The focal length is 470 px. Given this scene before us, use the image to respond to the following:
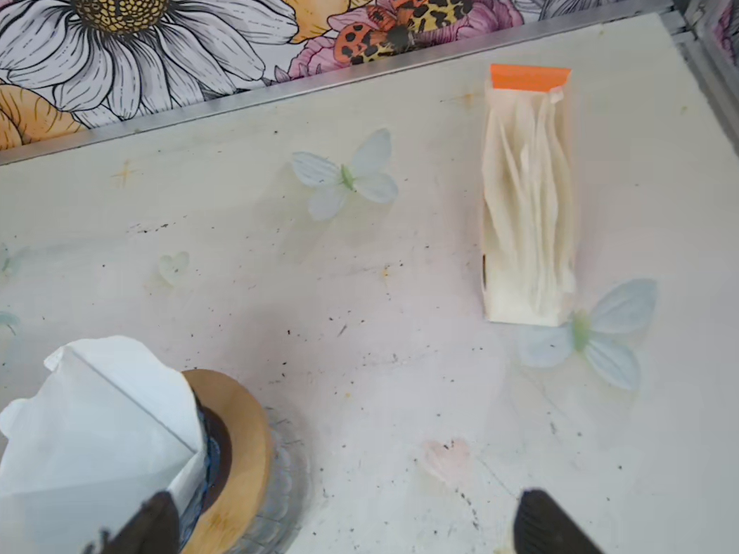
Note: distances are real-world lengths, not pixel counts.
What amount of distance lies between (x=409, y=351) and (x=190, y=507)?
8.42 inches

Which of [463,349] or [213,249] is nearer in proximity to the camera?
[463,349]

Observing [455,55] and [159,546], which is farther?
[455,55]

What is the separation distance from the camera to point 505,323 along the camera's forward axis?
38.7 cm

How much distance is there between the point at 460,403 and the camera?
371mm

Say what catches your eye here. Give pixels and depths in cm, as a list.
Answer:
- coffee filter (87,444): 21.7 cm

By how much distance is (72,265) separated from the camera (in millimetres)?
472

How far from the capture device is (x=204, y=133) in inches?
20.16

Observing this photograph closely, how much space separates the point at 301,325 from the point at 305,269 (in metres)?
0.049

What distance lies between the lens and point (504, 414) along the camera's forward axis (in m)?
0.364

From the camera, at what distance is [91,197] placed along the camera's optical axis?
50.2 centimetres

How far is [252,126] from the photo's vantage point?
0.504 m

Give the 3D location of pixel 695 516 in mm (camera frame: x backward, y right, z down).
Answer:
(-326, 211, 144)

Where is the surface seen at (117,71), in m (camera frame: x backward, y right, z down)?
(-0.501, -0.281, -0.214)

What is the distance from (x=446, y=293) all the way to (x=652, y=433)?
170 mm

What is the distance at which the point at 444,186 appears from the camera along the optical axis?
1.450ft

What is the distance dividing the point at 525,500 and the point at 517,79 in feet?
0.919

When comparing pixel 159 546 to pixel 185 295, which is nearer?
pixel 159 546
